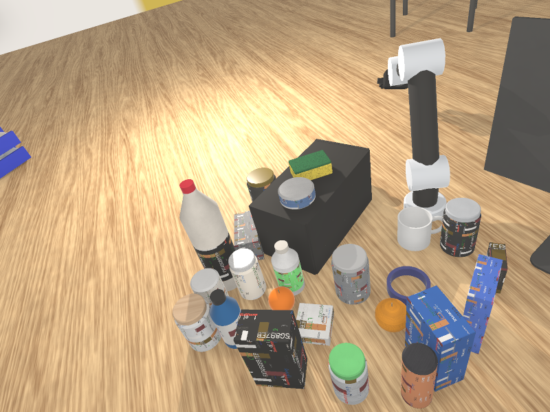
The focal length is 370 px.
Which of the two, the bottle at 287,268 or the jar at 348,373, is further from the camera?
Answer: The bottle.
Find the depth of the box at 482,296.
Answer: Approximately 603 millimetres.
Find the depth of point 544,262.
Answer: Approximately 804 millimetres.
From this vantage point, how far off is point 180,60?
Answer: Approximately 2533 millimetres.
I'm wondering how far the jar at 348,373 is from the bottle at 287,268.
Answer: Approximately 268 millimetres.
